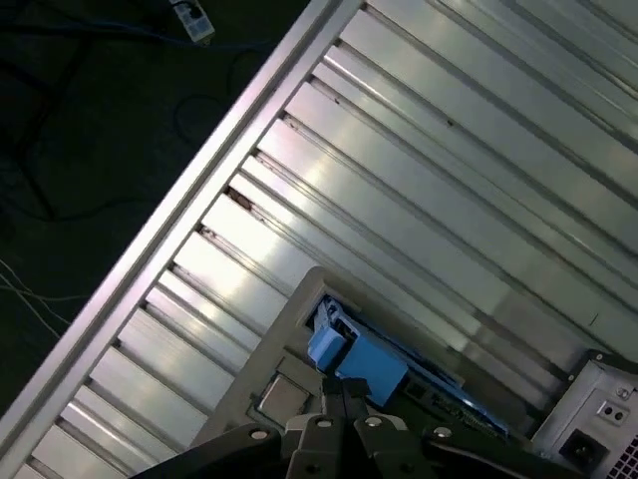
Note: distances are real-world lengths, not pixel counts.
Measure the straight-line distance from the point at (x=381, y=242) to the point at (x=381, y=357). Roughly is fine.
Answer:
Around 17 centimeters, point to point.
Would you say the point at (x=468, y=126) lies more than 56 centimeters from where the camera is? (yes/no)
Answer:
No
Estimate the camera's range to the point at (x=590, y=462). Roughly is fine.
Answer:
Its depth is about 29 centimeters.
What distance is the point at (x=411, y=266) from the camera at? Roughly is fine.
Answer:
Around 34 centimeters.
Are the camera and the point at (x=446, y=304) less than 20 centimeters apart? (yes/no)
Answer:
No
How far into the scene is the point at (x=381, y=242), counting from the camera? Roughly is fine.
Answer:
I'd estimate 34 centimeters.
